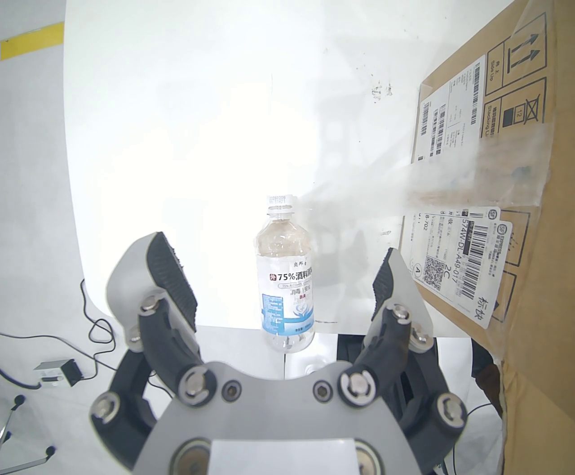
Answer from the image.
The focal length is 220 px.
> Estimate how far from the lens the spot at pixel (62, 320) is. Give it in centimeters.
102.2 cm or so.
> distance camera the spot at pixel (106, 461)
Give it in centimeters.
120.3 cm from the camera.
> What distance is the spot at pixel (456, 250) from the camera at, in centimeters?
About 17.7 cm from the camera.
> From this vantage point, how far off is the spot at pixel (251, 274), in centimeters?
I'd estimate 29.7 cm.
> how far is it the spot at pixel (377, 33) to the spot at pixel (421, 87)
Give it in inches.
3.1 in or so.
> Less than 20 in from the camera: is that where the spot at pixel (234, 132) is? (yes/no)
yes
